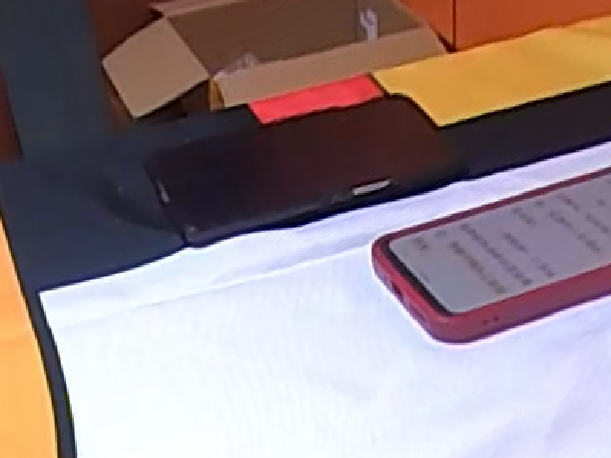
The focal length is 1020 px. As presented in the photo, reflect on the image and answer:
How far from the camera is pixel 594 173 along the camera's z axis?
0.53 metres

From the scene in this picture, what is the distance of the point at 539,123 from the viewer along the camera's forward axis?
0.60m

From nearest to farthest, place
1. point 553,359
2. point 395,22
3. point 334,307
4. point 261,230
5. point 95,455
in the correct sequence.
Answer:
point 95,455 → point 553,359 → point 334,307 → point 261,230 → point 395,22

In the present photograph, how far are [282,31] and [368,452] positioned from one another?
962 millimetres

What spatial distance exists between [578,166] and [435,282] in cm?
13.8

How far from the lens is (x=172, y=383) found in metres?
0.44

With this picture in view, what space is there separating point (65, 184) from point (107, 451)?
278mm

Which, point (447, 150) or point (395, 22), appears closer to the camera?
point (447, 150)

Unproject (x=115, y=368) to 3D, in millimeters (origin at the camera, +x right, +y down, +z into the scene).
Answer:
(-83, 61, 445)

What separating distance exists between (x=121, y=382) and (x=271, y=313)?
0.275 feet

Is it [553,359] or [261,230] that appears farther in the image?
[261,230]

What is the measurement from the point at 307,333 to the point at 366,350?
0.03m

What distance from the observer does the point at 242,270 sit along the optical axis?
51.4 cm

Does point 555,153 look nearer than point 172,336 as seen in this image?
No

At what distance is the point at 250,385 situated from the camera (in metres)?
0.44

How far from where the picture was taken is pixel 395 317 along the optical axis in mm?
461

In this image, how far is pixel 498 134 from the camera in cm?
59.6

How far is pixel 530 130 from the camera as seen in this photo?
0.59 meters

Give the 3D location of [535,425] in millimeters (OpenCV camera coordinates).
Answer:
(88, 75, 399)

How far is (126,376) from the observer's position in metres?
0.44

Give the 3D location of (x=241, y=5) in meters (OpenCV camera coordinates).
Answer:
(-0.083, -0.289, 1.311)

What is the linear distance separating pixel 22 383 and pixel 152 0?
979 millimetres

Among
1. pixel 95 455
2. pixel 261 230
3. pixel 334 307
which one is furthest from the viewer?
pixel 261 230
